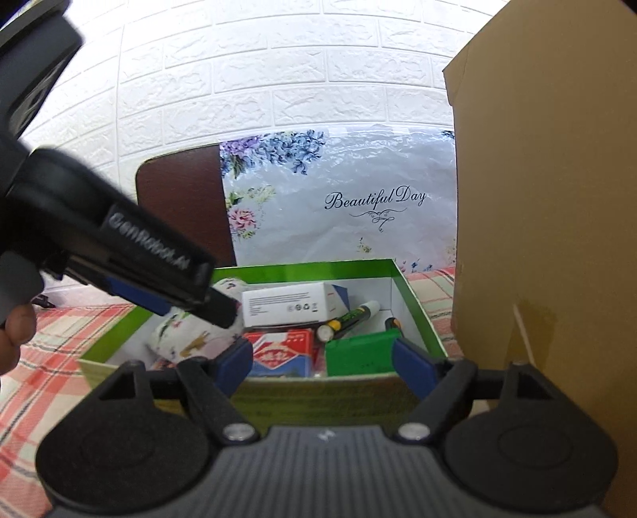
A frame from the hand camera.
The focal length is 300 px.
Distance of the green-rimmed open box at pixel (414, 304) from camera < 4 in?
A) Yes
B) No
B)
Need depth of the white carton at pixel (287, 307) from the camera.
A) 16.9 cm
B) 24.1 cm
B)
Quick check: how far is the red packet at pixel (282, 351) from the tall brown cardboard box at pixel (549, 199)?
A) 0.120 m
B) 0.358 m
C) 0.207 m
C)
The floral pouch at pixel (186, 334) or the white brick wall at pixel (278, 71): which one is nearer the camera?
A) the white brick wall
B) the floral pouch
B)
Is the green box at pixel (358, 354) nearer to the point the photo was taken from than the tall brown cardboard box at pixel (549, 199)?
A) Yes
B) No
B)
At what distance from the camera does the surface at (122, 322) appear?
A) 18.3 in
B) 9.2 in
B)
